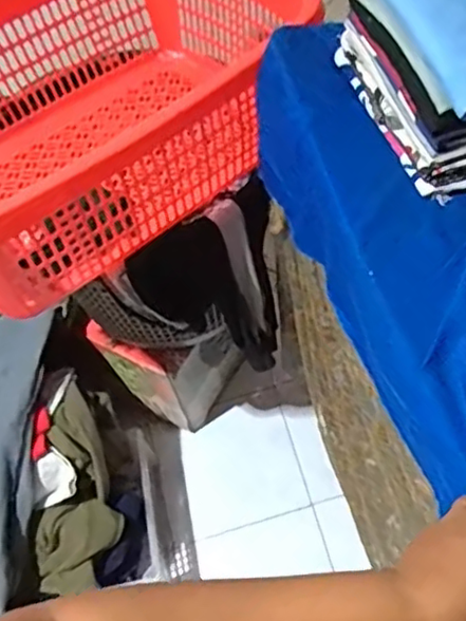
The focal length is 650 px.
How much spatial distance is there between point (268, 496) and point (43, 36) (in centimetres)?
94.1

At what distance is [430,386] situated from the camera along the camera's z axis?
0.560 m

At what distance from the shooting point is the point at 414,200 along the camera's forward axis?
680mm

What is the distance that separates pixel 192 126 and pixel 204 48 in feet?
1.384

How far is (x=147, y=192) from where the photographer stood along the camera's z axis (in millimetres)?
874

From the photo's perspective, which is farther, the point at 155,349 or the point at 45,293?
the point at 155,349

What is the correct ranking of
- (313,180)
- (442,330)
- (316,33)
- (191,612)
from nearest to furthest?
(191,612), (442,330), (313,180), (316,33)

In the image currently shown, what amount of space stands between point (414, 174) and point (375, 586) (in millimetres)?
458

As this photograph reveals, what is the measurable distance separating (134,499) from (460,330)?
857 millimetres

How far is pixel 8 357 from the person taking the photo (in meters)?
1.232

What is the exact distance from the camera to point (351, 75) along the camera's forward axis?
0.793 metres

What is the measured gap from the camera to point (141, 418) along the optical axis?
146.1 centimetres

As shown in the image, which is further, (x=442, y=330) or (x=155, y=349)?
(x=155, y=349)

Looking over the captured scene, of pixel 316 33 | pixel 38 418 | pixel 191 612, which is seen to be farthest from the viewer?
pixel 38 418

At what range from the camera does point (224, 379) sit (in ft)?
4.929

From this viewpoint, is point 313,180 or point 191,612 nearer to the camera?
point 191,612

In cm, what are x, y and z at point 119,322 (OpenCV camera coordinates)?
(-20.4, 2.6, 122.6)

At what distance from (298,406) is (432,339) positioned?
0.999m

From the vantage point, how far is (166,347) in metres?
1.278

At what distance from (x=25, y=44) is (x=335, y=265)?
67.8 cm

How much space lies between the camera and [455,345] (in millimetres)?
568

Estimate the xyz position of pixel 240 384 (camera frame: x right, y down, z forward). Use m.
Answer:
(0.019, 0.178, 1.527)

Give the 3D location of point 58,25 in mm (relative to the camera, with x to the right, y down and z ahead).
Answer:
(-271, -447, 1117)
